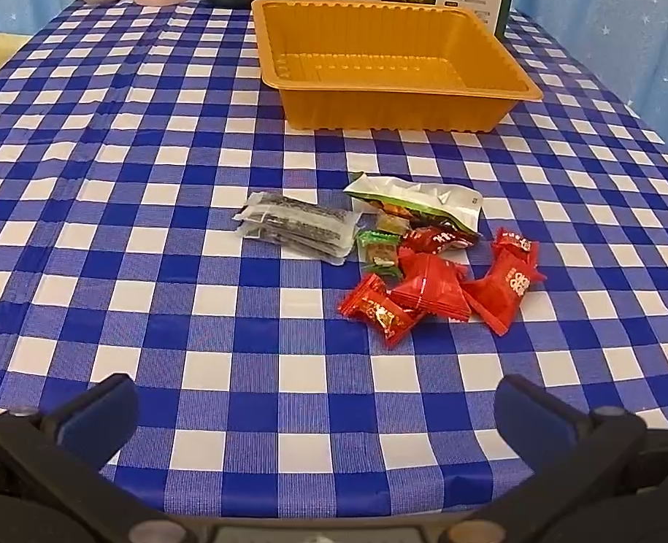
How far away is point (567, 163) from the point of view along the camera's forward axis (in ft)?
1.706

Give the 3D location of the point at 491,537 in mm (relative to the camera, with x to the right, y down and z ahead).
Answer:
(20, 33, 60)

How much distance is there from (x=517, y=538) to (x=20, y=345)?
328mm

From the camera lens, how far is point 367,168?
18.63 inches

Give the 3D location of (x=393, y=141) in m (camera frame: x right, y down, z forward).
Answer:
(0.057, -0.123, 0.508)

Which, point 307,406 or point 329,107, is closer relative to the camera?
point 307,406

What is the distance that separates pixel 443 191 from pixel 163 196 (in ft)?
0.739

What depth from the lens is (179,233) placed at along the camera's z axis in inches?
15.36

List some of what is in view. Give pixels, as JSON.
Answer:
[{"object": "tray", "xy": [391, 74]}]

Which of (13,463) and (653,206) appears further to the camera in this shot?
(653,206)

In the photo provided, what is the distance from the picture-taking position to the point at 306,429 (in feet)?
0.961

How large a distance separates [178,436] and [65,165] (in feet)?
0.926

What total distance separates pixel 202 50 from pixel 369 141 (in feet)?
0.850

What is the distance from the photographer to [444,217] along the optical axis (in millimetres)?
407

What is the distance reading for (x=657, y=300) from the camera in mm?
391

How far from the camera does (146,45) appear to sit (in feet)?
1.988

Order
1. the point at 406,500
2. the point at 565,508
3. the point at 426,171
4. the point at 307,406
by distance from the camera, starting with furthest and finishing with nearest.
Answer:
the point at 426,171 > the point at 307,406 > the point at 406,500 > the point at 565,508

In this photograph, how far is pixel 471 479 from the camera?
0.875 feet
